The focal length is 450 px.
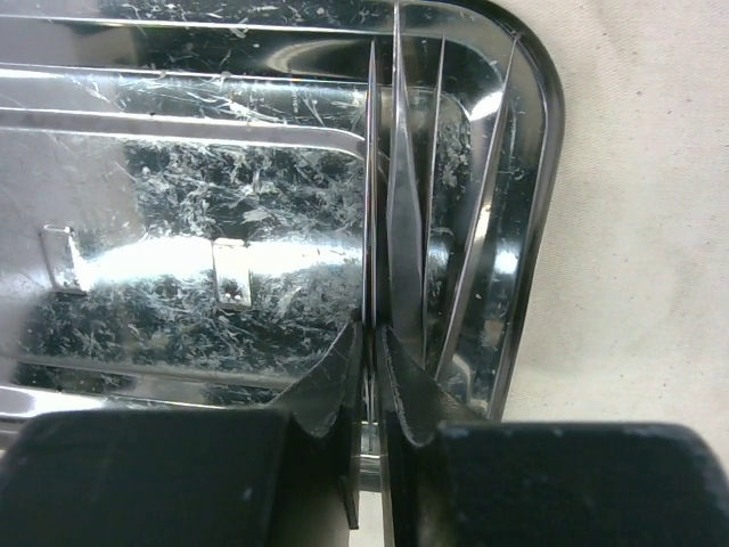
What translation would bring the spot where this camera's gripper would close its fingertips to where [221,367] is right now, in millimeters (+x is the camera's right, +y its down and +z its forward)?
(-54, 14, 13)

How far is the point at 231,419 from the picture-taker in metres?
0.034

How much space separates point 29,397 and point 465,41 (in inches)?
8.08

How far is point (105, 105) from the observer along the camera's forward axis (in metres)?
0.126

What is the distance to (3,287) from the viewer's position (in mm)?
156

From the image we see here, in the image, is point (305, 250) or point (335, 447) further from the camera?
point (305, 250)

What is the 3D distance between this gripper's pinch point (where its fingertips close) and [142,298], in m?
0.079

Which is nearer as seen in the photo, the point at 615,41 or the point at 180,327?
the point at 615,41

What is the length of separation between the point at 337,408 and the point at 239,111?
0.290 ft

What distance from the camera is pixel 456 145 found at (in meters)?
0.123

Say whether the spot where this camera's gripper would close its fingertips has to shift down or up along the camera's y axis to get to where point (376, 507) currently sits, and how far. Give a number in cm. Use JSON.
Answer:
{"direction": "down", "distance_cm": 7.8}

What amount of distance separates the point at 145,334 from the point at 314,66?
109 millimetres

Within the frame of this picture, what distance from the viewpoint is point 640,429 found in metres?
0.033

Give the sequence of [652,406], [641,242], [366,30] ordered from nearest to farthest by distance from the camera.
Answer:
1. [366,30]
2. [641,242]
3. [652,406]

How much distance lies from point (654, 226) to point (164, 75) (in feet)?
0.474

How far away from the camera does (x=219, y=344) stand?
0.520ft

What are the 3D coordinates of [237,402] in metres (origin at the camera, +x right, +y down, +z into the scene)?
(-0.051, 0.046, 0.169)

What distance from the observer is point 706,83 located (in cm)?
11.2

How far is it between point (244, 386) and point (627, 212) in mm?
139

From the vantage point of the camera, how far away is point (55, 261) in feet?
0.491

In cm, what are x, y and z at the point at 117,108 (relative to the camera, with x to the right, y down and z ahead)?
(-7.3, -4.9, 12.6)

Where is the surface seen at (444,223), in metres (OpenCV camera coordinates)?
(0.021, -0.017, 0.133)

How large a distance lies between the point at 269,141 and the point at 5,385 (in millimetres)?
152

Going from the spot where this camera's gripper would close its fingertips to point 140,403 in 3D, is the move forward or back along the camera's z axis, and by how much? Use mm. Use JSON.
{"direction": "forward", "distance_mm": 24}

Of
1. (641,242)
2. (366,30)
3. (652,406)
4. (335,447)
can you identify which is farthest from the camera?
(652,406)

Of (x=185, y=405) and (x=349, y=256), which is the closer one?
(x=349, y=256)

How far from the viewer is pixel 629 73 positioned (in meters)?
0.113
